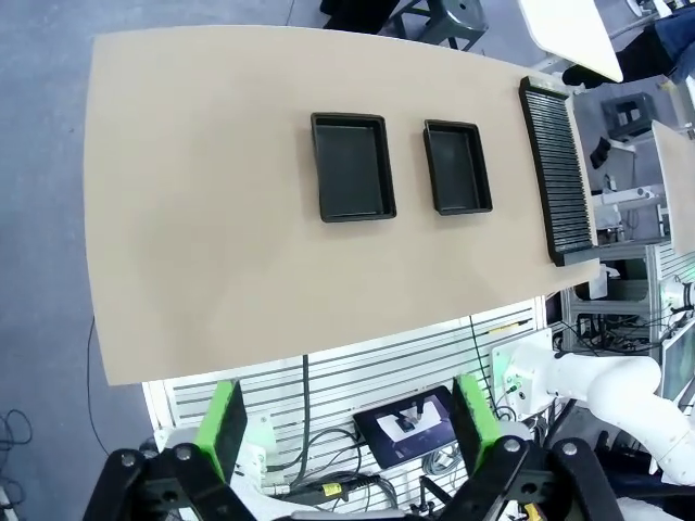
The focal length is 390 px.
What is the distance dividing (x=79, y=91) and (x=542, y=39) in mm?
1658

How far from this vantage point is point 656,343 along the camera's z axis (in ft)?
4.512

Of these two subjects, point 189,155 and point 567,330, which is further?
point 567,330

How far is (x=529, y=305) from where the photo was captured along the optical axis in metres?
1.022

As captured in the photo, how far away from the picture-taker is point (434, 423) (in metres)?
0.803

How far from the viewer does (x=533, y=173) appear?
0.866 m

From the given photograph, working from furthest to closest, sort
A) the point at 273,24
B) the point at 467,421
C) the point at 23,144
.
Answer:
the point at 273,24
the point at 23,144
the point at 467,421

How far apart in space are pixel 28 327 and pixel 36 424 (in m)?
0.396

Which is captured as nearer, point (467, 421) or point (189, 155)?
point (467, 421)

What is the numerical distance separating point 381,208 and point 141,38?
539 millimetres

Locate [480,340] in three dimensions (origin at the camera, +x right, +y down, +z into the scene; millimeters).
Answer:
(338, 191, 948)

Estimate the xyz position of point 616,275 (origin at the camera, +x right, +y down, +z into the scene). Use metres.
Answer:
(1.478, 0.054, 1.803)

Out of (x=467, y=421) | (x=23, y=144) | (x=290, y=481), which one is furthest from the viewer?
(x=23, y=144)

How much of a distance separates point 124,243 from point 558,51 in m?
1.270

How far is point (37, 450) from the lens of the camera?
107.3 cm

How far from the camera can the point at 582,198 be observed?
91.1cm

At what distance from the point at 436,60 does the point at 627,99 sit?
2.771 metres

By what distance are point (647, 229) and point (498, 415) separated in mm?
2883

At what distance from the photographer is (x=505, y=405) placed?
0.955 meters

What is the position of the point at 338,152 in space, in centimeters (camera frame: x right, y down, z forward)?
(-1.7, -19.9, 66.9)

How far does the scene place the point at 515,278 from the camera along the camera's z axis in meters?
0.824

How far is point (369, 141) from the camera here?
69.3cm

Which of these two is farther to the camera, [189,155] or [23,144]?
[23,144]
